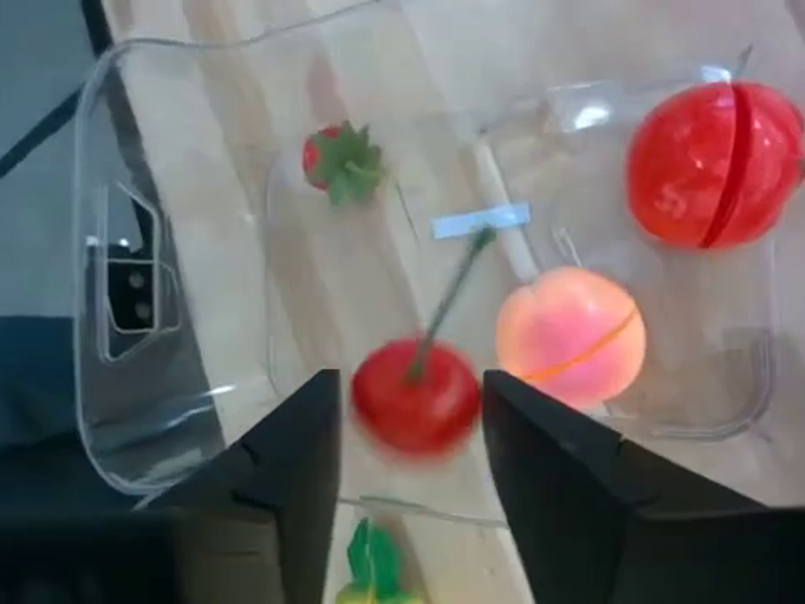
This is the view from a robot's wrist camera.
To tow the strawberry at (x=344, y=160) over to the peach, which way should the robot drag it, left or right?
Answer:
right
If the photo is trimmed a little at a time from the top, which of the peach or the strawberry at (x=344, y=160) gets cut off first?
Answer:
the strawberry
If the gripper were directly over the peach but should be over the red cherry at (x=413, y=398), which way should it shift to correct the error, right or left?
Answer:
left
In a camera coordinate system whose z axis points into the scene, would the strawberry at (x=344, y=160) sit at a lower z than the red cherry at (x=413, y=398)?
Answer:
no
Relative to the red cherry at (x=413, y=398), does the peach belong to the background or the foreground of the shot?
Answer:
the background
To move the red tomato at (x=715, y=161) toward the middle of the image, do I slide it right or left?
Answer:
left
